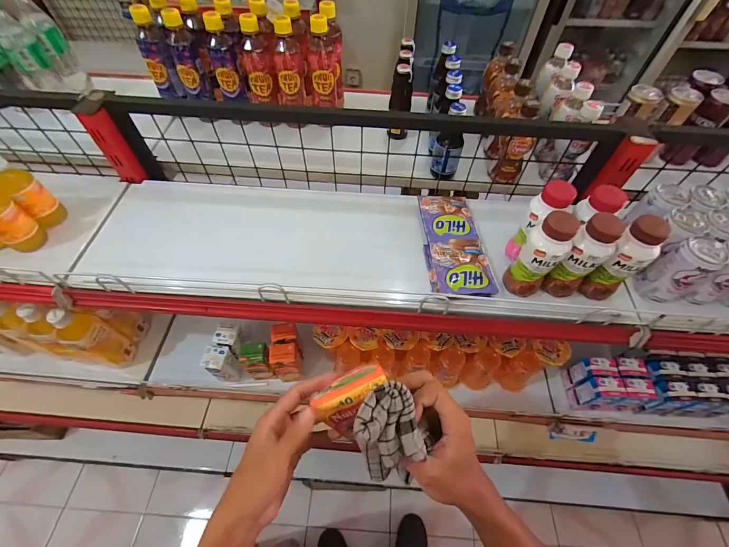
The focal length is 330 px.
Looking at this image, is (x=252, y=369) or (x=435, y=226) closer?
(x=435, y=226)

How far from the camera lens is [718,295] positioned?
475mm

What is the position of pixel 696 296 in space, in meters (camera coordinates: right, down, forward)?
(0.483, 0.034, 0.485)

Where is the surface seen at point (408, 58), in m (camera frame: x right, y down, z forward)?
(0.087, -0.422, 0.658)

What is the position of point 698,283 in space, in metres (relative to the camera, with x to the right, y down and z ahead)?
(0.469, 0.015, 0.468)

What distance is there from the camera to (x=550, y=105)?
2.179 ft

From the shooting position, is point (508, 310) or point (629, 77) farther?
point (629, 77)

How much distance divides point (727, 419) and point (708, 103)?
611mm

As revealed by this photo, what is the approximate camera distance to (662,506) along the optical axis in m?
1.20

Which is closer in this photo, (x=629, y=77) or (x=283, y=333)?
(x=283, y=333)

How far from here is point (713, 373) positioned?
2.049ft

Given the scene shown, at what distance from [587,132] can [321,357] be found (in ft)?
2.18

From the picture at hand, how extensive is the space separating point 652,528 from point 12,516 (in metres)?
2.32

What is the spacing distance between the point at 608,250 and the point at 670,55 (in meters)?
1.70

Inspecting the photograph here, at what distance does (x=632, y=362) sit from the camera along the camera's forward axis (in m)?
0.65

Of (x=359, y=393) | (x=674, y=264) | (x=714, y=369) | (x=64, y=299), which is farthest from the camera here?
(x=714, y=369)

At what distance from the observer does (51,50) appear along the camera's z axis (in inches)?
27.82

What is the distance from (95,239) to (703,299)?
3.159 feet

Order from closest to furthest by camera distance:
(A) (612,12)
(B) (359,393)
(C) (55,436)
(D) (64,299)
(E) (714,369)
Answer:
(B) (359,393) < (D) (64,299) < (E) (714,369) < (C) (55,436) < (A) (612,12)

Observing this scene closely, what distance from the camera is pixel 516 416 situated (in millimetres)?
695

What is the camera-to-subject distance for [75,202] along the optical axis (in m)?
0.62

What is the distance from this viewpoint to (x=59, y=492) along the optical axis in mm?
1299

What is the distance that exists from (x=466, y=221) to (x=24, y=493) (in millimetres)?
1854
